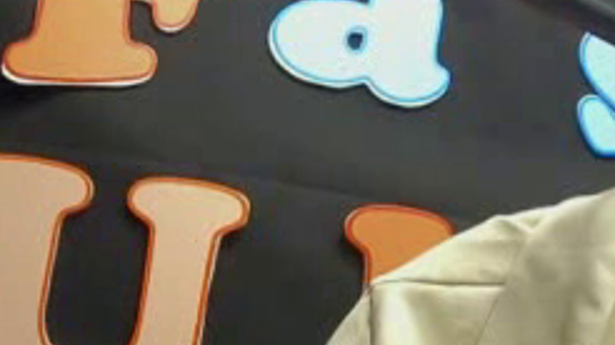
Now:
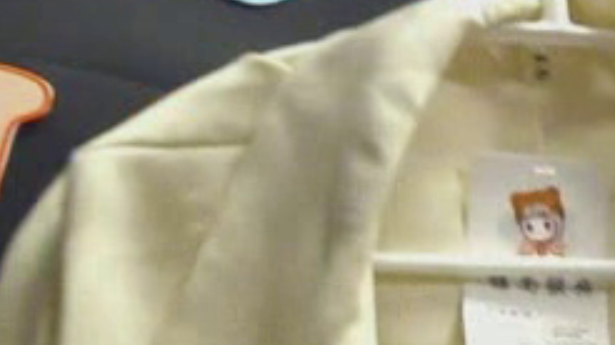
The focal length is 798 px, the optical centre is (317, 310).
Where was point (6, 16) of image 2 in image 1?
[192, 131]
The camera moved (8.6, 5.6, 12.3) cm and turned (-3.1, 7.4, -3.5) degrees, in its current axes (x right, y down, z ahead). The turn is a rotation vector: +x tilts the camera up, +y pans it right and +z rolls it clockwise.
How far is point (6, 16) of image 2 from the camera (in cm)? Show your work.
In image 1: (192, 131)
Lens distortion: too large to triangulate
Depth by eye ≈ 75.0 cm
